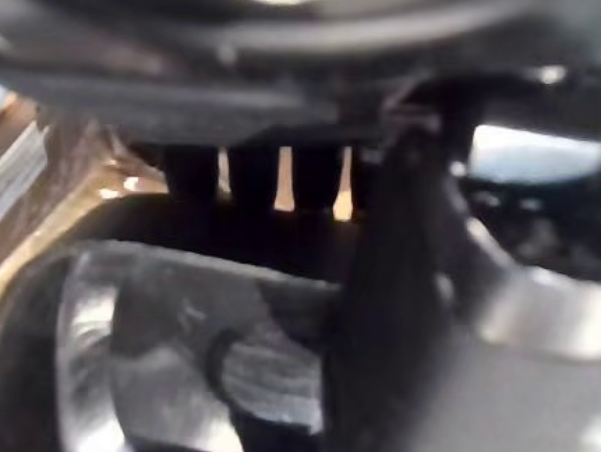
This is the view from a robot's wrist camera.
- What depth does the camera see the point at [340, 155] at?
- The point at [340, 155] has a depth from the camera of 0.103 m.
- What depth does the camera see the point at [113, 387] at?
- The point at [113, 387] has a depth from the camera of 0.131 m.
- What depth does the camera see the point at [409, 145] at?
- The point at [409, 145] has a depth from the camera of 0.057 m.
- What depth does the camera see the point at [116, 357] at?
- The point at [116, 357] has a depth from the camera of 0.124 m.
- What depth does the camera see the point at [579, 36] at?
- The point at [579, 36] has a depth from the camera of 0.047 m.
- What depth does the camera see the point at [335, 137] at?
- The point at [335, 137] has a depth from the camera of 0.060 m.
